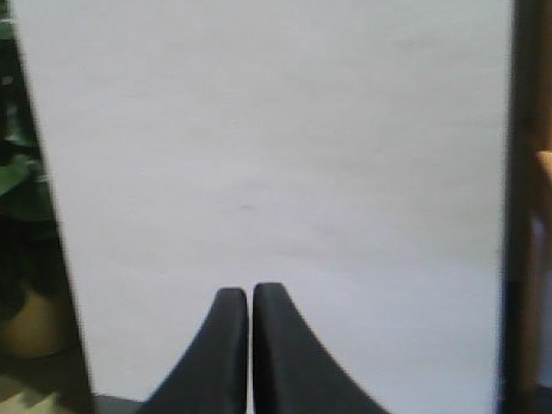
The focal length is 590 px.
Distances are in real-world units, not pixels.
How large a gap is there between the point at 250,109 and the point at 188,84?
0.125m

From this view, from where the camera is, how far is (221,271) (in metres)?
0.957

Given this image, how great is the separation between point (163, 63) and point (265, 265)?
42.0 centimetres

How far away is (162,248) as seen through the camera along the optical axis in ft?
3.146

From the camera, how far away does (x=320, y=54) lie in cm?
98.4

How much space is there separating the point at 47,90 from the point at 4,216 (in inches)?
18.56

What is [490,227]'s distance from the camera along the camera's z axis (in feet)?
3.362

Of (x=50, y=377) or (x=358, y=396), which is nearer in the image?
(x=358, y=396)

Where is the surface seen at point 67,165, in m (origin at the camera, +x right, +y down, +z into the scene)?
(-0.433, -0.086, 1.213)

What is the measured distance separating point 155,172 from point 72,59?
269mm

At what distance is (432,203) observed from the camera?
40.70 inches

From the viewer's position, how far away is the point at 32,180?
1.390 meters

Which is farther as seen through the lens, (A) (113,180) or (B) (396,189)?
(A) (113,180)

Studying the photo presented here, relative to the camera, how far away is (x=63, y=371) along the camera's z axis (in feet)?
4.263

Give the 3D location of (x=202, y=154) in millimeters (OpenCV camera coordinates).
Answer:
(-139, -99, 1112)

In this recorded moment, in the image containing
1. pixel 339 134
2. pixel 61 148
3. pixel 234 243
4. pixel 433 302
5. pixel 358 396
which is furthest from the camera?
pixel 61 148

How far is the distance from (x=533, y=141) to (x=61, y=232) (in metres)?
0.823

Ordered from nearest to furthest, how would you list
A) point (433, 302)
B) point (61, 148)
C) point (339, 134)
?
point (339, 134) < point (433, 302) < point (61, 148)

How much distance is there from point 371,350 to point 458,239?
0.837ft

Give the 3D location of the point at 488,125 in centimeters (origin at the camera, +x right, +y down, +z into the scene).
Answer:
(33.8, -13.0, 96.1)

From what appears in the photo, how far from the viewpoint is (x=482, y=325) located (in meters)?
1.102

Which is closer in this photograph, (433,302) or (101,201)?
(101,201)

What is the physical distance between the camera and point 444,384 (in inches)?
46.35
